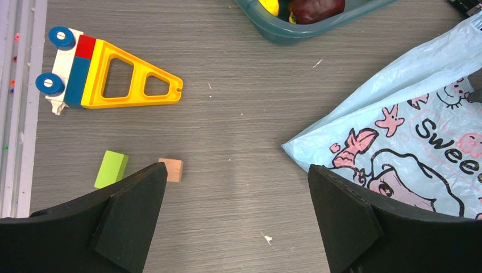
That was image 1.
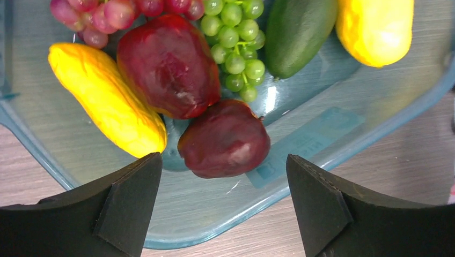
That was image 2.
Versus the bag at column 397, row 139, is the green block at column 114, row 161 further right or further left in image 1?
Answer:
left
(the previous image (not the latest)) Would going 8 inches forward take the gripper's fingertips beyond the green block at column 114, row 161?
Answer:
Yep.
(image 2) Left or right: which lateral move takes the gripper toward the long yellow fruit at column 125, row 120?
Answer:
left
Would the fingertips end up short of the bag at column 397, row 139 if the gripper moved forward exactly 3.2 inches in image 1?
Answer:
Yep.
